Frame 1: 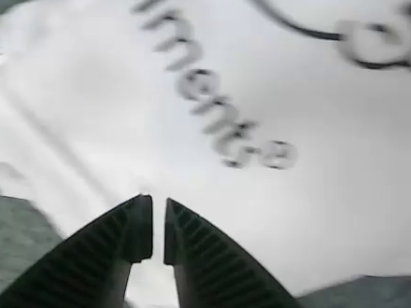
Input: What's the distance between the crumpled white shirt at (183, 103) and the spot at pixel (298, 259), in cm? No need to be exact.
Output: Close to 10cm.
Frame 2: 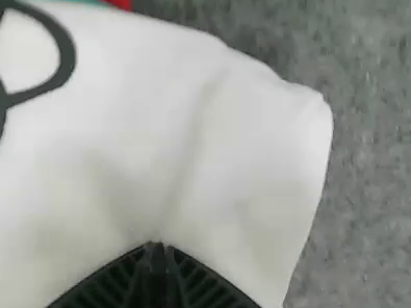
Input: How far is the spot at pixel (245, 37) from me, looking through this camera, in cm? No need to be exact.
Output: I'd say 16cm.
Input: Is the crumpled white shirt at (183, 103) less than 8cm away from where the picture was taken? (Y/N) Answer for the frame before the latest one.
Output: N.
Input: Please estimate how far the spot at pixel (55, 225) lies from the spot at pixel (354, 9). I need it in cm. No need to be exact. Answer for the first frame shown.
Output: That's roughly 16cm.
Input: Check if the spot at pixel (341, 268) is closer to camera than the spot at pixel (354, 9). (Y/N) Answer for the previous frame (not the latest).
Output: N.
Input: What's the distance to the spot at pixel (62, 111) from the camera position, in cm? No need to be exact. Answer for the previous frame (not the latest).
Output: Somewhere near 17cm.
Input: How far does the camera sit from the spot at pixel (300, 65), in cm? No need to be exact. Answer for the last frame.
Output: 17cm.
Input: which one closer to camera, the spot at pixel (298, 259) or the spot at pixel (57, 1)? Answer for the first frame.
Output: The spot at pixel (57, 1) is the nearer one.
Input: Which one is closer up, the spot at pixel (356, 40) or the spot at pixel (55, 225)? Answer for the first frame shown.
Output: I'd say the spot at pixel (356, 40).
